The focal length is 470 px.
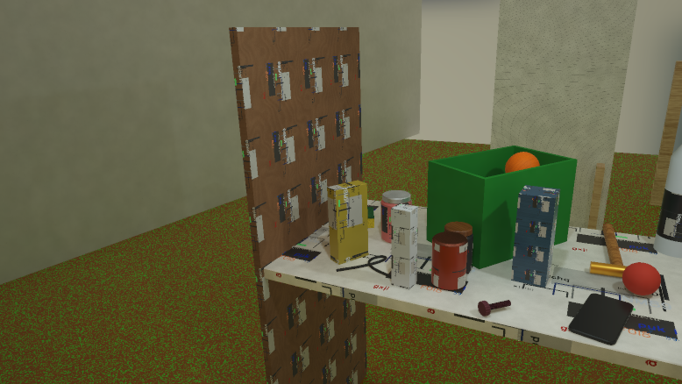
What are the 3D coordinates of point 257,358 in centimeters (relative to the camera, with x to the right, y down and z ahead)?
(-35.4, 70.2, 196.5)

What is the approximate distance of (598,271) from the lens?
3.432 feet

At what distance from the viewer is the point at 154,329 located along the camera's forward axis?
2.192 meters

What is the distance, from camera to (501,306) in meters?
0.922

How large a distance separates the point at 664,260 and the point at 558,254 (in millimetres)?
228

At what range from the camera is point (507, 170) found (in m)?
1.208

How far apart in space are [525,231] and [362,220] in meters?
0.372

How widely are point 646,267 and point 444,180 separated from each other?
454 millimetres

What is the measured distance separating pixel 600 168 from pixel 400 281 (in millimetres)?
2064

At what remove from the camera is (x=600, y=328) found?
85.3 cm

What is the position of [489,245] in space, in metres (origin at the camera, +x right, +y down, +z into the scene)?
(0.345, 0.124, 1.094)

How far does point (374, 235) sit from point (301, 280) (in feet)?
0.970

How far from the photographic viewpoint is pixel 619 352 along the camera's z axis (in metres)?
0.805

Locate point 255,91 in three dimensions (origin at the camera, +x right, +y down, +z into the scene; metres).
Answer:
(-0.190, -0.223, 1.042)

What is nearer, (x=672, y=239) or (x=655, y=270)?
(x=655, y=270)

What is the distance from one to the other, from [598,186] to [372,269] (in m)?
2.044

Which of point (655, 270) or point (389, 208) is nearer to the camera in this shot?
point (655, 270)

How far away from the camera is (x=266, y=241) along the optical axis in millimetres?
1141

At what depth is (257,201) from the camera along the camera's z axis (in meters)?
1.092

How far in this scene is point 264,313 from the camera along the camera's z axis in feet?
3.858
